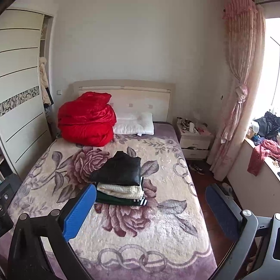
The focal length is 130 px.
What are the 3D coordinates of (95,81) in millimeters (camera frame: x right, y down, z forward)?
(-766, -970, 1931)

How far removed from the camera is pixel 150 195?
958 millimetres

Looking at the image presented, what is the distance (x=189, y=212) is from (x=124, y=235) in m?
0.497

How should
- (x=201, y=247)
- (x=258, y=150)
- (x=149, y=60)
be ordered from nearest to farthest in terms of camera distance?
(x=201, y=247) → (x=258, y=150) → (x=149, y=60)

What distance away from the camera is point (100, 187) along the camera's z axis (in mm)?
856

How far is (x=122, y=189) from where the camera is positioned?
2.796 feet

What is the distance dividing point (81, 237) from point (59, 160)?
87.5 centimetres

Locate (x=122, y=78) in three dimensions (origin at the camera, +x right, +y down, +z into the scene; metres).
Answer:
(-0.302, -0.979, 1.907)

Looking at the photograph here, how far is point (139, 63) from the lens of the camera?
1.776 m

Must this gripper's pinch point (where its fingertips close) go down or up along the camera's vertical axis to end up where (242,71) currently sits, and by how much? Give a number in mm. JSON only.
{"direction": "up", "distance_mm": 862}

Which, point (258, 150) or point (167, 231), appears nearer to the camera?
point (167, 231)

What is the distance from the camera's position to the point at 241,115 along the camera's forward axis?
1200 millimetres

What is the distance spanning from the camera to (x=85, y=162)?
1.232m

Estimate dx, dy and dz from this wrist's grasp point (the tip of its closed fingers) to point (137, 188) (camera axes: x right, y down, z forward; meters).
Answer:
(-0.033, 0.298, 0.732)

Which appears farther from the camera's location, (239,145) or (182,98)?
(182,98)

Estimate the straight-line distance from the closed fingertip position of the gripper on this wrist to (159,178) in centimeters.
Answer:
103.7

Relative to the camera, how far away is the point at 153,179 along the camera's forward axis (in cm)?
109.6

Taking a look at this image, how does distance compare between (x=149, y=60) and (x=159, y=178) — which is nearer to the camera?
(x=159, y=178)

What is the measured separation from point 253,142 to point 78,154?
2.111m

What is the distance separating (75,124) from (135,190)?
1010 mm

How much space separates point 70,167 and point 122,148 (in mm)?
601

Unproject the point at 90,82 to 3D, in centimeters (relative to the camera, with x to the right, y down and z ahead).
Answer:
(-84.3, -95.8, 192.9)

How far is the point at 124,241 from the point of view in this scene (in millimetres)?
635

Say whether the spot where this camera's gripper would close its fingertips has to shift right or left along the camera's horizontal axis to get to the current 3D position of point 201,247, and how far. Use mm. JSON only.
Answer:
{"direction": "right", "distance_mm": 365}

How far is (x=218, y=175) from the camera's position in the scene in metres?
1.637

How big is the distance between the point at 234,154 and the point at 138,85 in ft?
5.627

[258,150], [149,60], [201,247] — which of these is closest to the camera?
[201,247]
